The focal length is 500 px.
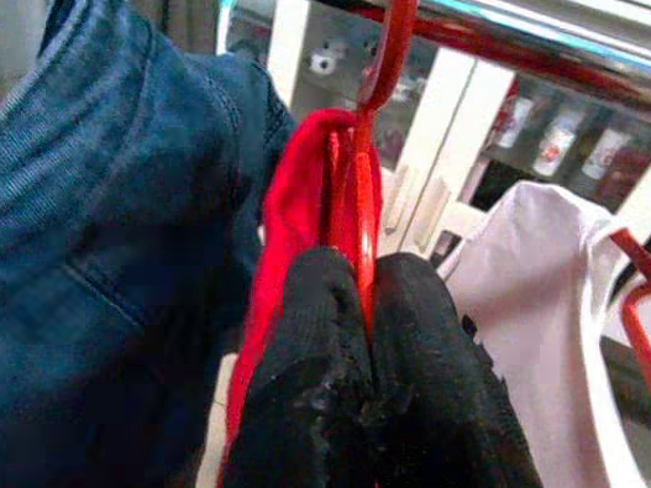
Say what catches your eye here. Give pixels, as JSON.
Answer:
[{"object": "red hanger", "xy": [362, 197]}]

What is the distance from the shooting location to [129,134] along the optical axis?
172 millimetres

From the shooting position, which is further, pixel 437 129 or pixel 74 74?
pixel 437 129

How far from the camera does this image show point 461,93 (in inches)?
30.90

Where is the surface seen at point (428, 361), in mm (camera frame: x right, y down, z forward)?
(13, 15, 64)

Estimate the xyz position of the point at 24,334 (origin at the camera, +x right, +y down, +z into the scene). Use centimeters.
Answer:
(-10.5, 3.1, 17.2)

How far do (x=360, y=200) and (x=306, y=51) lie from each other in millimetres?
841

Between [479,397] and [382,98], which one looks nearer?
[479,397]

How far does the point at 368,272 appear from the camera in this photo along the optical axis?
84 mm

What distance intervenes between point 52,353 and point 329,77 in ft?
2.616

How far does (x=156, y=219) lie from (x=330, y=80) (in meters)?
0.761

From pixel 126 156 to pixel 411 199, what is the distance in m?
0.778

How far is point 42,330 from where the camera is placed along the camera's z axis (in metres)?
0.175

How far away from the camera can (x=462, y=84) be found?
776mm

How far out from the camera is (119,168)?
0.170 metres

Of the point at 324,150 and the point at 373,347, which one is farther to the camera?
the point at 324,150

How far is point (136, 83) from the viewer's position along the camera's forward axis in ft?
0.574

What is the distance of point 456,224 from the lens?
3.018 feet
